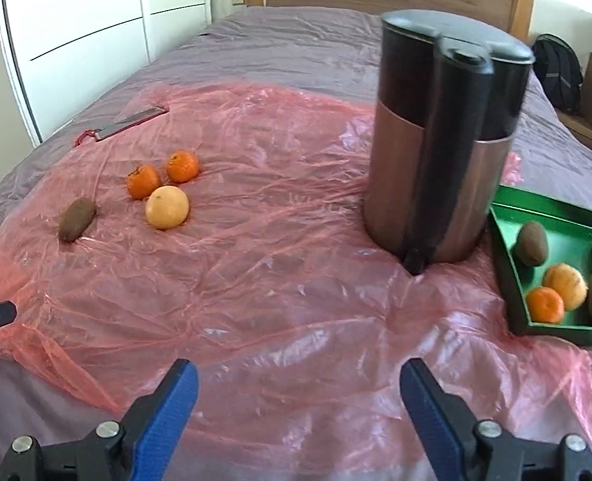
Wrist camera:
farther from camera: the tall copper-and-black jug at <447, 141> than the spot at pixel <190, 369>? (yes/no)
yes
